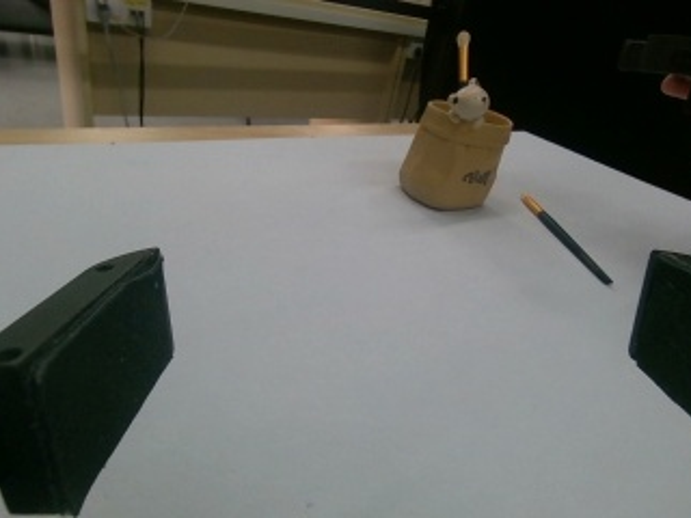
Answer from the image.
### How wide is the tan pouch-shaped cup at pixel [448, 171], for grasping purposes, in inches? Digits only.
2.9

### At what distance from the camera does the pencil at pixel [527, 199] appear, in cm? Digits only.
45.2

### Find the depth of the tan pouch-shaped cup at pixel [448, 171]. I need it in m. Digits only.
0.383

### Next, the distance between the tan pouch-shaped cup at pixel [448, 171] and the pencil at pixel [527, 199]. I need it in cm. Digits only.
11.5

